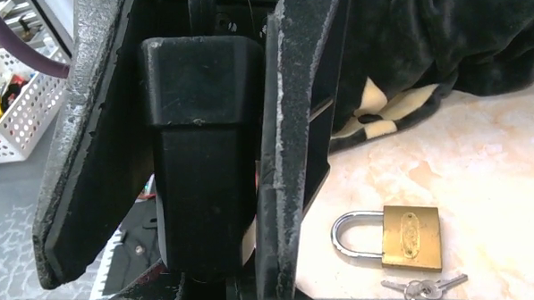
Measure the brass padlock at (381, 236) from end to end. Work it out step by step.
True size ≈ 9.9 cm
Opposite edges: (331, 235), (440, 239)
Size in the image = √((440 − 331)² + (239 − 235)²) = 109 px
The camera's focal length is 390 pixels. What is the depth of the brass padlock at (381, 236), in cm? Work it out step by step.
Depth = focal length × true size ÷ size in the image = 390 × 9.9 ÷ 109 = 35.4 cm
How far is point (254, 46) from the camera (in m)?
0.076
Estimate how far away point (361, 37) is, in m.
0.423
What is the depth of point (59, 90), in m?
0.750
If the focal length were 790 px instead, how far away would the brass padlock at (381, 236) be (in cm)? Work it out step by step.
Depth = focal length × true size ÷ size in the image = 790 × 9.9 ÷ 109 = 71.8 cm
